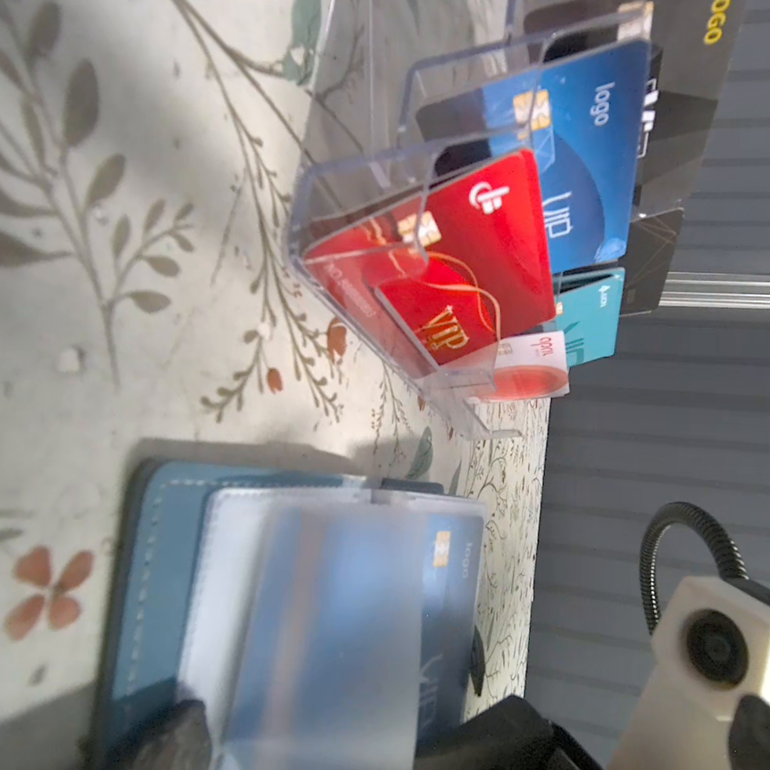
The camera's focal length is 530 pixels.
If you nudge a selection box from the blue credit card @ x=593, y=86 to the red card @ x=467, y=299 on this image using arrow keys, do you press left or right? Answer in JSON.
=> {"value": "left"}
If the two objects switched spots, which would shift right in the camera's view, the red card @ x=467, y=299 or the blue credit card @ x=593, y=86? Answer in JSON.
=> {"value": "the red card"}
